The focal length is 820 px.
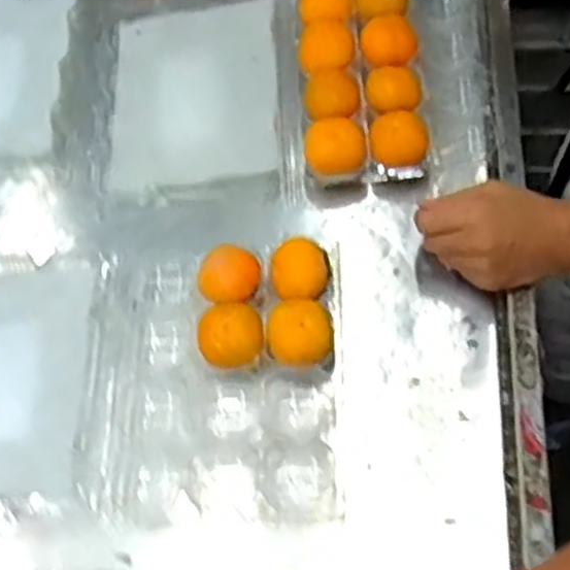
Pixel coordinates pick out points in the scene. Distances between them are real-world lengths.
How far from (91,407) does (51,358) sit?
55mm

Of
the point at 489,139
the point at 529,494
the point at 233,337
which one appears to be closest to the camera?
the point at 529,494

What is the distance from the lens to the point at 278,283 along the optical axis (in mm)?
644

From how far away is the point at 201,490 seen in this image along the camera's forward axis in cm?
59.6

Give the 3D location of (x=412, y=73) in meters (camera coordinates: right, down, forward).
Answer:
(0.114, -0.187, 0.732)

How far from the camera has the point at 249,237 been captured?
2.311 feet

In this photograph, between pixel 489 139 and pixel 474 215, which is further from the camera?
pixel 489 139

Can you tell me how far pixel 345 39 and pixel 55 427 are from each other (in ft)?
1.388

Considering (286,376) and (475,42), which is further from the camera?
(475,42)

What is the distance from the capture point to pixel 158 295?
670 millimetres

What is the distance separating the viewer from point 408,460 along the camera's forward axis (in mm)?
601

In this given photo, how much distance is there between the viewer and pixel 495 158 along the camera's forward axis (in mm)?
703

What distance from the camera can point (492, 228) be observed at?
602 millimetres

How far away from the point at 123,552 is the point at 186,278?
21.9cm

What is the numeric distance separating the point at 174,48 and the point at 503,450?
472 millimetres

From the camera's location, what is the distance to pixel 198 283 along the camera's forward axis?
0.658m

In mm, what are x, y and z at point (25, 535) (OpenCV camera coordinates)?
(-185, 179, 589)

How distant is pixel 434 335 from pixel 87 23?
0.455 meters

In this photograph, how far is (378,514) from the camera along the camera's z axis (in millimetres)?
586

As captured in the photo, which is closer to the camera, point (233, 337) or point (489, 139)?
point (233, 337)

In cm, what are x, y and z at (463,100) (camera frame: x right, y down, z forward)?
(16.0, -16.5, 73.7)

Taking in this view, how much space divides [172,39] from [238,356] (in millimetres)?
341

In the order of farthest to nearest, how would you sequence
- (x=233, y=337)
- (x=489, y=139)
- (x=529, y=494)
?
(x=489, y=139), (x=233, y=337), (x=529, y=494)
